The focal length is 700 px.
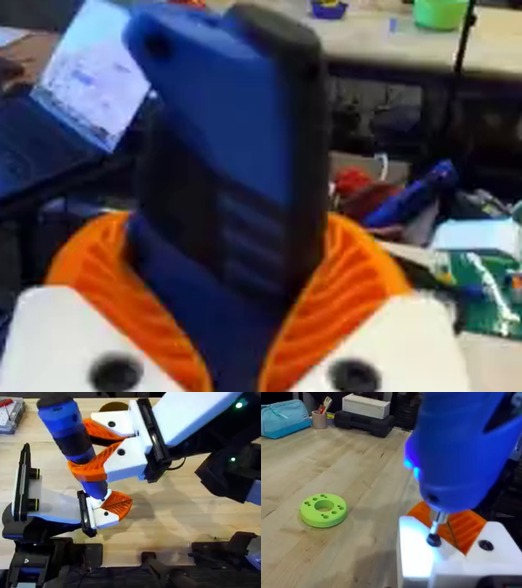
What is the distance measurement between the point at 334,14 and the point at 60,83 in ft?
4.942

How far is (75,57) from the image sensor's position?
3.871ft

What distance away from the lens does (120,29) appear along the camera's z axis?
1.126 meters

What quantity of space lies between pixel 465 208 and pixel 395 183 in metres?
0.152

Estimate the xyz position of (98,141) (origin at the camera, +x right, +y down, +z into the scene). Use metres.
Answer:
(-0.255, -0.086, 1.086)

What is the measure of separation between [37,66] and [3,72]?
11.3 cm

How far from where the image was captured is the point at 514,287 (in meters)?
0.842

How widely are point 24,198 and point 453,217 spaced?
65.4cm

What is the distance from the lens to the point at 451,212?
3.698 feet

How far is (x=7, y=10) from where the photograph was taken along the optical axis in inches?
92.89

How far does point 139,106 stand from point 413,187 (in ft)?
1.478

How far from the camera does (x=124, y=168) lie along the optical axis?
3.537ft

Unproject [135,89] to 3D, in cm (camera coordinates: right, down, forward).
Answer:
(-19.3, -16.4, 106.3)

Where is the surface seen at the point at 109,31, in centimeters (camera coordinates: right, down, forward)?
(-24.9, -27.1, 113.7)

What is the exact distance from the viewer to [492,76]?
2.089 m

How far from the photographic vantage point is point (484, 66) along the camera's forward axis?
2093mm

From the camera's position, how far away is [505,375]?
2.334 feet
